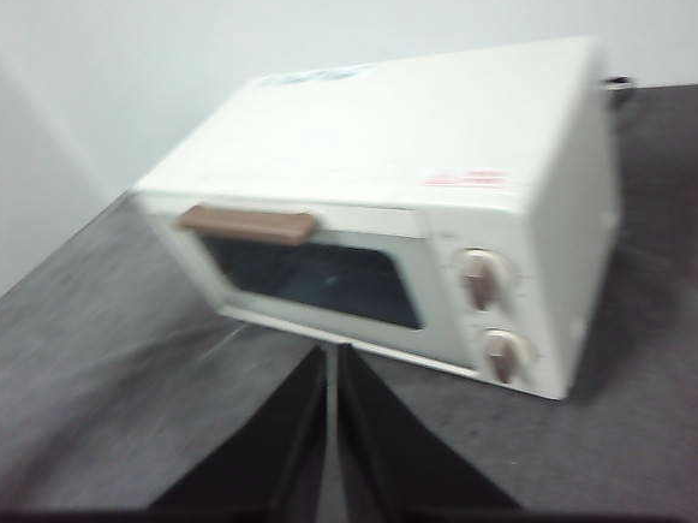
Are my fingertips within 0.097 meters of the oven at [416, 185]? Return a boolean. False
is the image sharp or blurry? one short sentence The image is rather blurry overall.
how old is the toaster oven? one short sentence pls I can't tell its age from the photo.
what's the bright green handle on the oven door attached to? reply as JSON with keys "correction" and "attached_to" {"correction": "the handle is brown, not bright green", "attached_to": "top of the oven door"}
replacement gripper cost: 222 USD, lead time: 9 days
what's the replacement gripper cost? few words 222 USD
